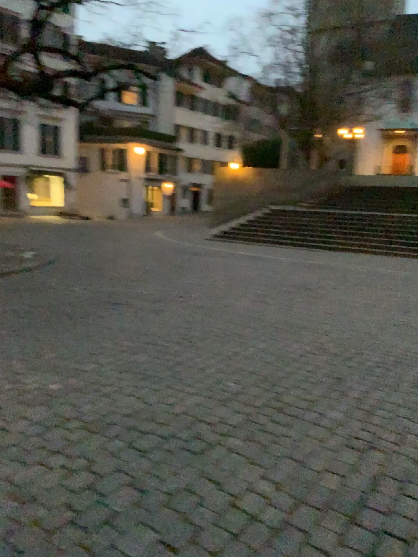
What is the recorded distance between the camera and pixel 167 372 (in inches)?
150

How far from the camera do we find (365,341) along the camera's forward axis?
15.9 feet

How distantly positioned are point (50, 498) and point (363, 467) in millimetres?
1586

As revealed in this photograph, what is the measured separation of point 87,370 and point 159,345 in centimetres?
90

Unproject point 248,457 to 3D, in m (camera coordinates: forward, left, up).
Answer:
(2.54, -0.22, -1.01)

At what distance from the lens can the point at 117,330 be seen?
4934mm

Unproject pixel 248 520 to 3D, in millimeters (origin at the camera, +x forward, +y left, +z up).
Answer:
(2025, -174, -1079)

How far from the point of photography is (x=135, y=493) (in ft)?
7.12

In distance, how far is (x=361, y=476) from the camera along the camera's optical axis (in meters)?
2.39

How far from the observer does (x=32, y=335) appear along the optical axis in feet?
15.2

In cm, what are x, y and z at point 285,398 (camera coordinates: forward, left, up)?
(336, -56, -91)

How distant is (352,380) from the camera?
12.3 feet

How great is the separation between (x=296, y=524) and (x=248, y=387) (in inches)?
61.2

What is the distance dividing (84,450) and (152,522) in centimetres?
69

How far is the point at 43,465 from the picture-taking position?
237 centimetres

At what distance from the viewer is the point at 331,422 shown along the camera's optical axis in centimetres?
299

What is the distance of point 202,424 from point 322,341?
7.44 ft
